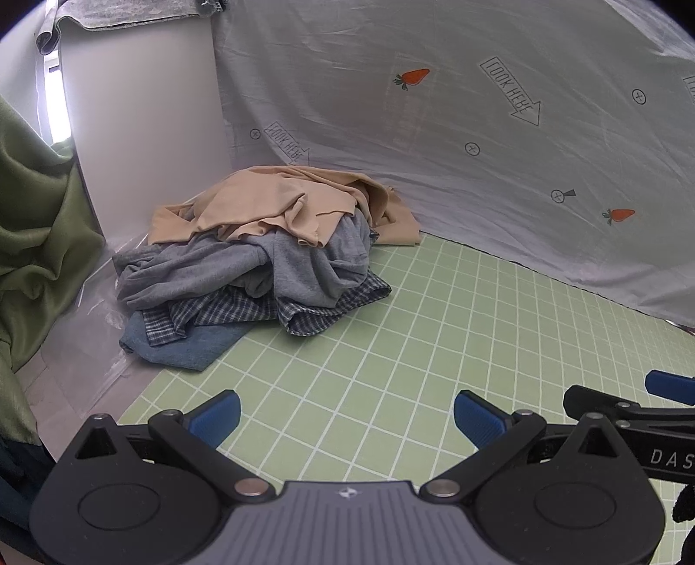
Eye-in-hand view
* **point <478, 388> depth from viewpoint:** 35.2 centimetres.
* **estimated depth of point <583, 247>:** 51.3 centimetres.
* **point <158, 140> z-depth:** 50.3 centimetres.
* **camera range to point <611, 302>:** 49.8 centimetres.
* **deeper of point <603, 182> and point <366, 154>:** Point <366, 154>.
* **true distance point <412, 381> to point <611, 302>:** 49.8 centimetres.
* **estimated depth of point <412, 381>:** 35.9 centimetres.
